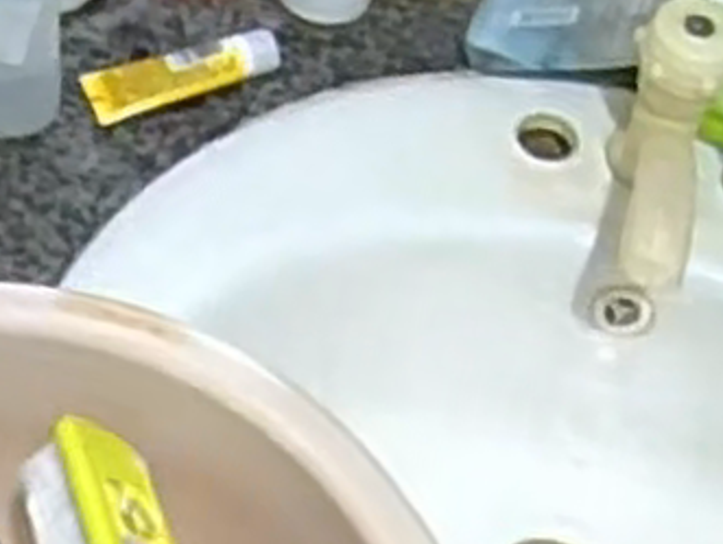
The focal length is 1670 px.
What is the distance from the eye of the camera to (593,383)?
810 mm

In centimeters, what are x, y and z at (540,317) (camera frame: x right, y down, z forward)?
(8.5, 2.2, 80.3)

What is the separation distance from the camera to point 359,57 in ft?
2.75

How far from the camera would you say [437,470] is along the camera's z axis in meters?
0.81

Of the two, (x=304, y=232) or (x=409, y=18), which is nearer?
(x=304, y=232)

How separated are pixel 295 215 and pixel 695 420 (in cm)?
21.3

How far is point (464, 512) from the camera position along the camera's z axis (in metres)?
0.82

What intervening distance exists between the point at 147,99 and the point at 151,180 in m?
0.05

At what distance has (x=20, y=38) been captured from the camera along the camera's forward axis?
0.72 metres

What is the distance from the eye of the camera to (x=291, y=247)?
2.508 ft

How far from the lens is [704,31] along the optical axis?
73.4 centimetres

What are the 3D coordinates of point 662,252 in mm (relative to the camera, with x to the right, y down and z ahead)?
(124, -8, 703)

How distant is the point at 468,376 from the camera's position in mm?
806

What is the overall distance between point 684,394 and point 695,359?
0.060ft

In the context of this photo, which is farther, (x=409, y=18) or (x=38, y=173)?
(x=409, y=18)

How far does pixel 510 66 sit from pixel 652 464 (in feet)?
0.67

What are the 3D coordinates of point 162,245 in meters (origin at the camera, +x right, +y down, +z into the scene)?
(-0.089, -0.012, 0.744)

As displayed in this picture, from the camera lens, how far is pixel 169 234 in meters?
0.75

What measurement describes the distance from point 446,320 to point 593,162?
103 mm

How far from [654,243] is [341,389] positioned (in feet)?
0.55
